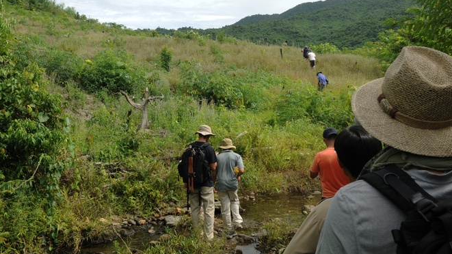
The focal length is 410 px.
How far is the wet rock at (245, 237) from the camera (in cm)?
680.5
